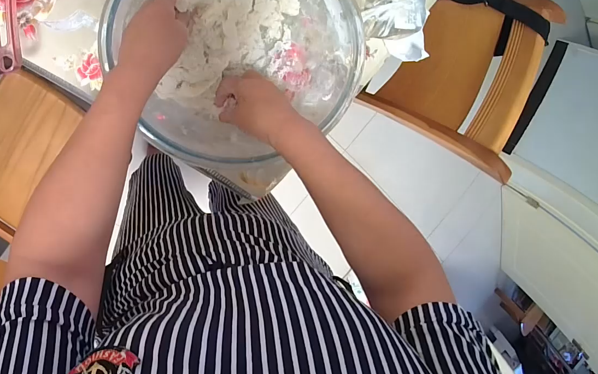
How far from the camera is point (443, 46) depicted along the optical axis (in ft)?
2.294

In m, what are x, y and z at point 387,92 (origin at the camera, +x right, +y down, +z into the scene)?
(0.214, -0.223, 0.749)

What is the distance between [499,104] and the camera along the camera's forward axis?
0.507m

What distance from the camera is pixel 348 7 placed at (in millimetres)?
374

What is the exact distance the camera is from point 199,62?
1.277 ft

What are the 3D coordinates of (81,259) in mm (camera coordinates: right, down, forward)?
(-158, 50, 204)

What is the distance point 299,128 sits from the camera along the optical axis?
361mm

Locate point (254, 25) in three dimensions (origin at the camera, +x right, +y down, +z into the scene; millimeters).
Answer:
(-45, -211, 399)

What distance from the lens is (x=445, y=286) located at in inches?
11.10

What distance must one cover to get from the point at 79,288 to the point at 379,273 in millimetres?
257

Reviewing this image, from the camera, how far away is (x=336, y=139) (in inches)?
54.43

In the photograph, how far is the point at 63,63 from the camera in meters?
0.359

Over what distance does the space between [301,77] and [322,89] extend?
0.050m

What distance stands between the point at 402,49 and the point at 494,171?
24.8 cm

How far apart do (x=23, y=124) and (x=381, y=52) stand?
78.0 centimetres

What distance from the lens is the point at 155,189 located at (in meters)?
0.643
